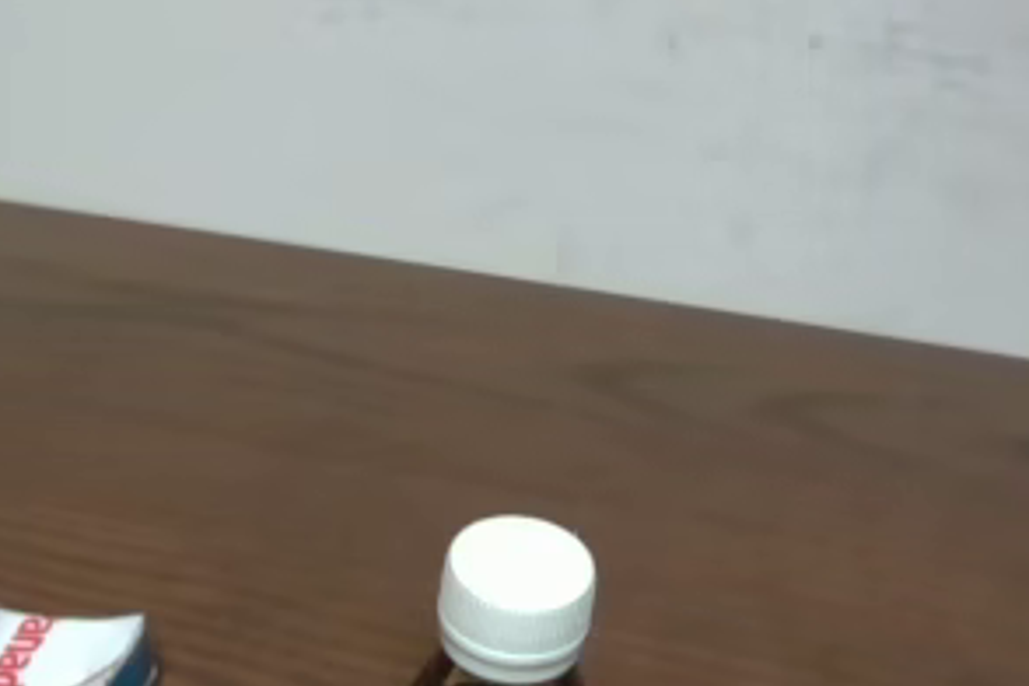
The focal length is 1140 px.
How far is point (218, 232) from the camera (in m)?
0.635
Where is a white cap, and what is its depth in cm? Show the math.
Position in the image: (519, 561)
Opposite edges: (516, 516), (516, 680)
Apparent span = 680 - 516 = 164 px
Physical span ≈ 3.3 cm
Distance = focal length * physical span / apparent span = 1140 * 3.3 / 164 = 22.9 cm
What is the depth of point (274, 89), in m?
0.586
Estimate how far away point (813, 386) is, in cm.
54.0
